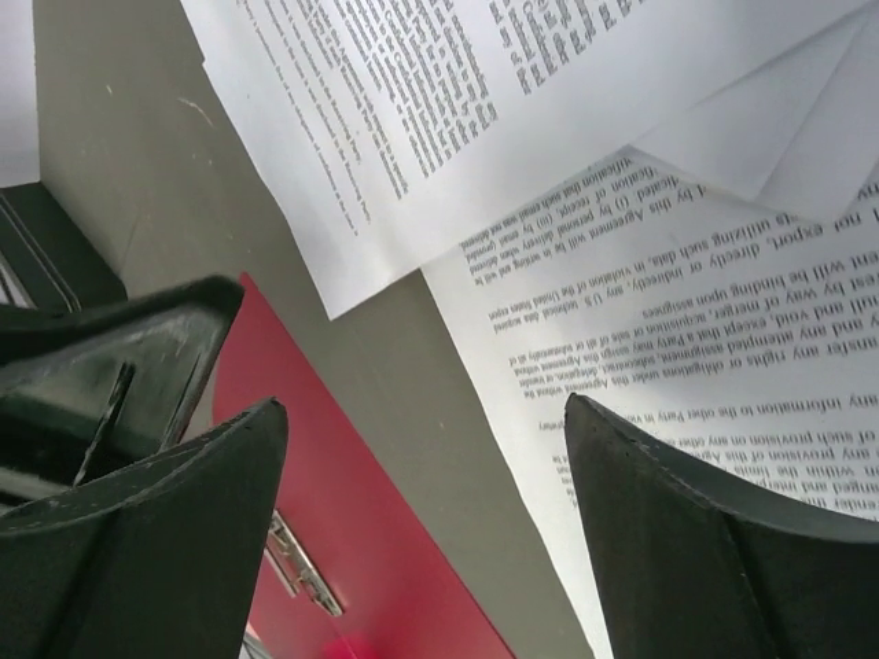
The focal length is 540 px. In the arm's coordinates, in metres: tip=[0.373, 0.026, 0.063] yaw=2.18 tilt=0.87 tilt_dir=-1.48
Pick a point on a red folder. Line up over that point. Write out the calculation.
Red folder: at (409, 610)
Where the gripper would land: (530, 349)
Error right in the picture ≈ -0.075 m
Error up in the picture ≈ -0.221 m
Picture right, in the arm's axes = (cos(yaw), sin(yaw)) = (cos(2.18), sin(2.18)) = (-0.572, 0.820)
Picture up, in the arm's axes = (-sin(yaw), cos(yaw)) = (-0.820, -0.572)
Move = error right · picture right + error up · picture up = -0.075 · (-0.572, 0.820) + (-0.221) · (-0.820, -0.572) = (0.224, 0.065) m
Target = tip + move = (0.373, 0.026) + (0.224, 0.065) = (0.597, 0.091) m
Distance to move = √(0.224² + 0.065²) = 0.233 m
Lined up before the move (within 0.02 m)? 0.233 ≥ 0.02, so no
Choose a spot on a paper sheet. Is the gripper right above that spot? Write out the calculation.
Paper sheet: at (429, 117)
Where the gripper would land: (530, 349)
Error right in the picture ≈ -0.045 m
Error up in the picture ≈ 0.069 m
Picture right, in the arm's axes = (cos(yaw), sin(yaw)) = (cos(2.18), sin(2.18)) = (-0.572, 0.820)
Picture up, in the arm's axes = (-sin(yaw), cos(yaw)) = (-0.820, -0.572)
Move = error right · picture right + error up · picture up = -0.045 · (-0.572, 0.820) + 0.069 · (-0.820, -0.572) = (-0.031, -0.076) m
Target = tip + move = (0.373, 0.026) + (-0.031, -0.076) = (0.342, -0.050) m
Distance to move = √((-0.031)² + (-0.076)²) = 0.082 m
Lined up (within 0.02 m)? 0.082 ≥ 0.02, so no
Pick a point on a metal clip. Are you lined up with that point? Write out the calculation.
Metal clip: at (284, 552)
Where the gripper would land: (530, 349)
Error right in the picture ≈ -0.227 m
Error up in the picture ≈ -0.292 m
Picture right, in the arm's axes = (cos(yaw), sin(yaw)) = (cos(2.18), sin(2.18)) = (-0.572, 0.820)
Picture up, in the arm's axes = (-sin(yaw), cos(yaw)) = (-0.820, -0.572)
Move = error right · picture right + error up · picture up = -0.227 · (-0.572, 0.820) + (-0.292) · (-0.820, -0.572) = (0.369, -0.019) m
Target = tip + move = (0.373, 0.026) + (0.369, -0.019) = (0.742, 0.007) m
Distance to move = √(0.369² + (-0.019)²) = 0.369 m
Lined up (within 0.02 m)? 0.369 ≥ 0.02, so no
